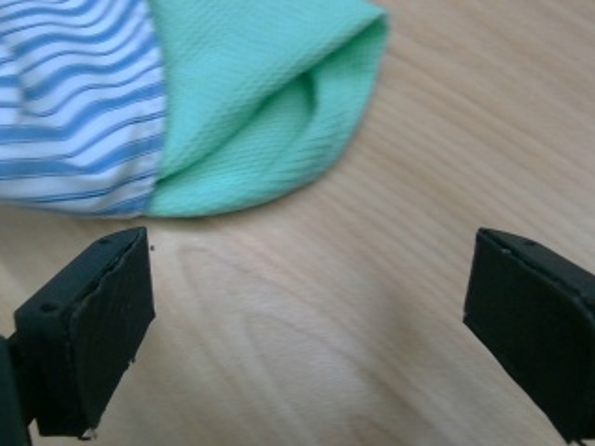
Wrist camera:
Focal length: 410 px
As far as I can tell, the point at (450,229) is fourteen centimetres from the camera.
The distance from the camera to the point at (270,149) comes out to thirteen centimetres.
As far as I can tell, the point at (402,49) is seventeen centimetres from the camera.
